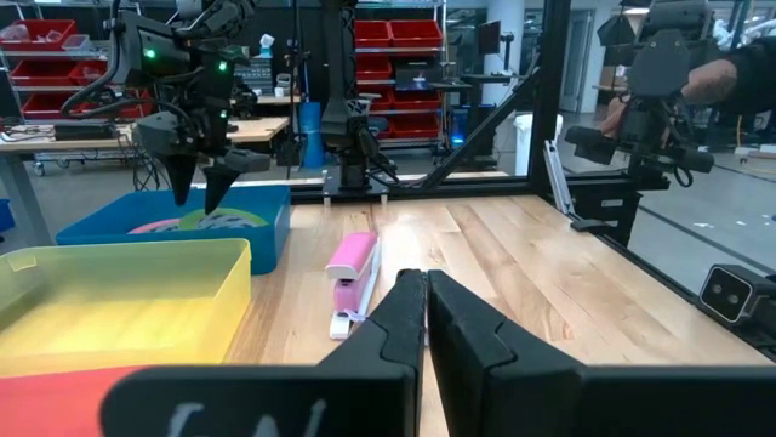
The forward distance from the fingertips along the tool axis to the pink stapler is 212 mm.
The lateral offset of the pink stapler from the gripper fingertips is 43 mm left.
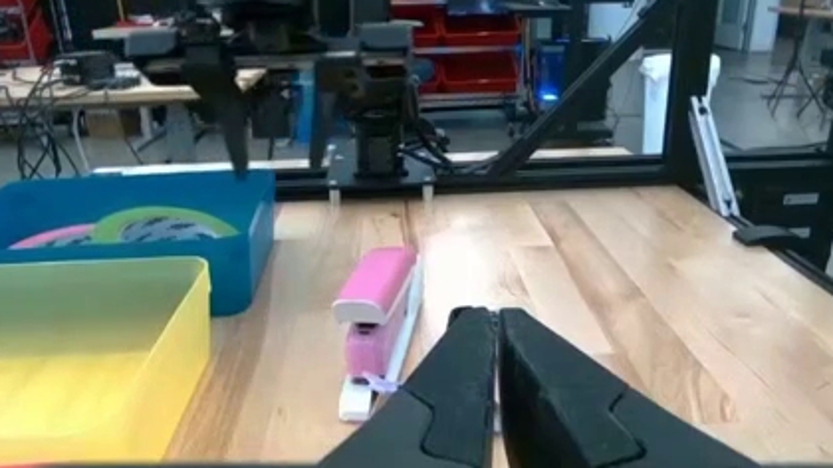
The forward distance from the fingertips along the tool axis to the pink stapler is 212 mm.
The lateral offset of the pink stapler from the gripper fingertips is 43 mm left.
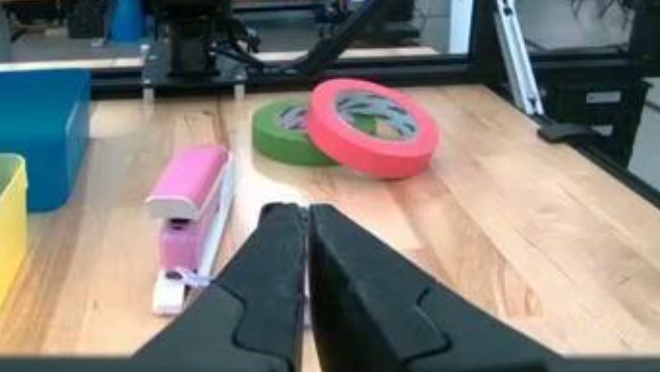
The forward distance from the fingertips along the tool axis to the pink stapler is 212 mm.
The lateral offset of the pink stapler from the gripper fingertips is 43 mm left.
